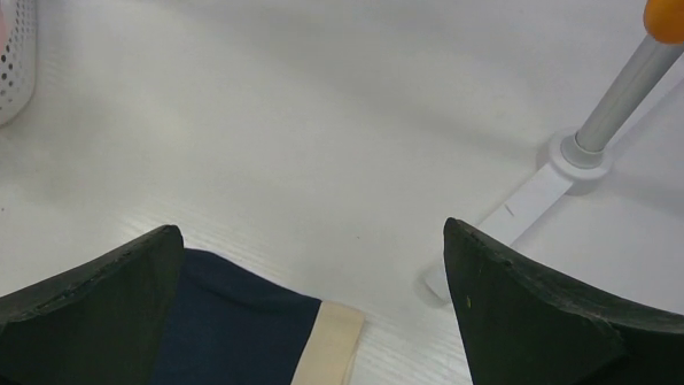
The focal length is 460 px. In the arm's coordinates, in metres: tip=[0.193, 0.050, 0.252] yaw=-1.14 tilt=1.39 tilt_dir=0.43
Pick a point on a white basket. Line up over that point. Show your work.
White basket: pixel (12, 89)
Where the gripper would land: (326, 346)
Gap right in the image ≈ -0.297 m
Gap up in the image ≈ 0.227 m
Image right, in the arm's axes = (cos(yaw), sin(yaw)) = (cos(-1.14), sin(-1.14)) = (0.418, -0.909)
Image up, in the arm's axes = (-sin(yaw), cos(yaw)) = (0.909, 0.418)
Move = gap right × image right + gap up × image up = -0.297 × (0.418, -0.909) + 0.227 × (0.909, 0.418) = (0.082, 0.365) m
Target = tip + move = (0.193, 0.050) + (0.082, 0.365) = (0.275, 0.415) m
Distance to move = √(0.082² + 0.365²) = 0.374 m
Already lined up (within 0.02 m)? 0.374 ≥ 0.02, so no
